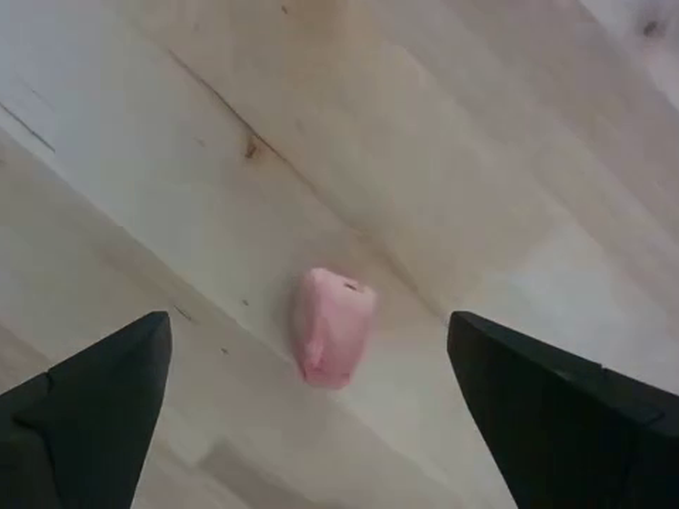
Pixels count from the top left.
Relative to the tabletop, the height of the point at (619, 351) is 0 centimetres.
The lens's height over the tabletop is 13 centimetres.
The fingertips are 3 centimetres off the tabletop.
